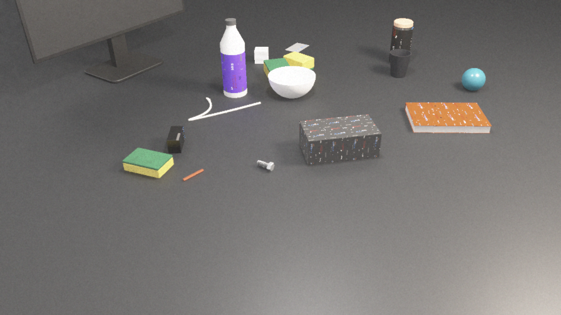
From where this photo was taken, how far away is the card @ (297, 47), in inches?
71.5 inches
Estimate depth: point (308, 160). Measure in inches.
45.6 inches
Point (451, 267) or the jar @ (402, 34): which one is farther away from the camera?
the jar @ (402, 34)
What's the distance to the box @ (175, 139) from the camera position, in inches?
47.1 inches
Find the depth of point (17, 254). Measure in inches.
36.5 inches
Quick check: how far is the jar @ (402, 34) from the box @ (175, 139), in inches?
33.1 inches
Is point (148, 24) in excess of 200 inches from the lens? Yes or no?
no
Estimate depth: point (149, 174). Measure in inches.
44.5 inches
